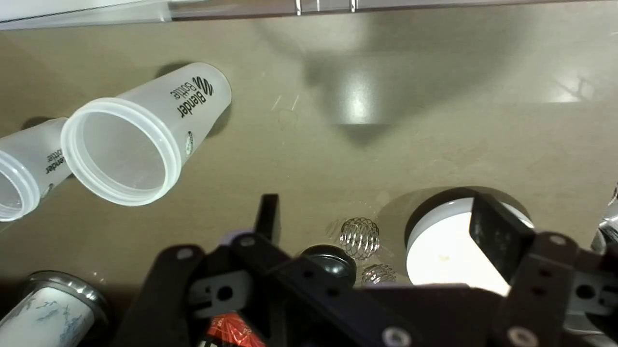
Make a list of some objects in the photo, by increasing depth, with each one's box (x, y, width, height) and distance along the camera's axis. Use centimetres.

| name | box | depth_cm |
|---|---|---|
| translucent plastic shaker bottle | [61, 63, 170, 143] | 33.1 |
| translucent plastic shaker bottle | [0, 118, 70, 103] | 39.1 |
| round white lid | [407, 199, 126, 96] | 44.3 |
| metal wire whisk ball | [339, 217, 40, 43] | 53.2 |
| metal wire whisk ball | [361, 264, 35, 20] | 56.7 |

